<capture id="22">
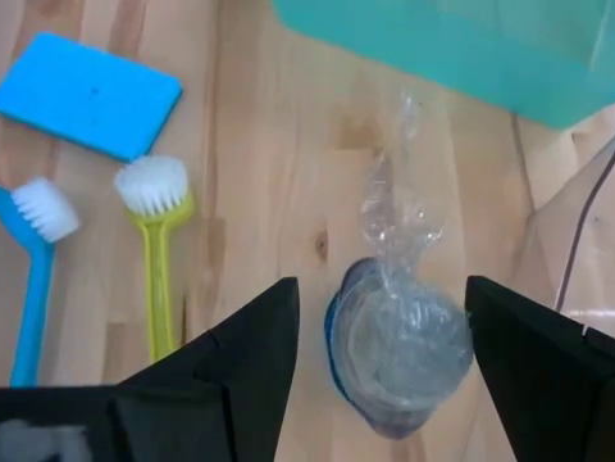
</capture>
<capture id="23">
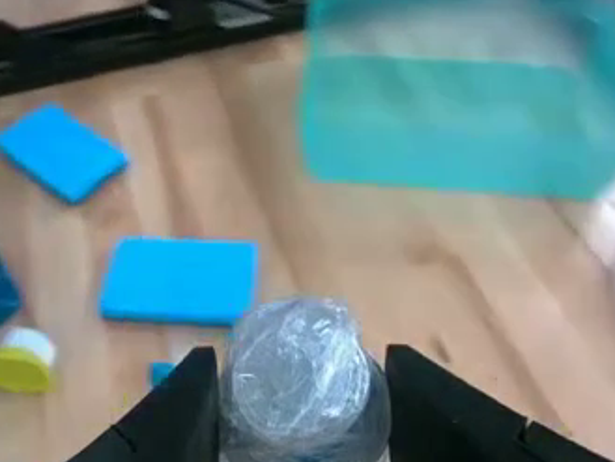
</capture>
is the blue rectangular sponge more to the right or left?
left
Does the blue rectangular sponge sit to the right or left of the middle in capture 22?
left
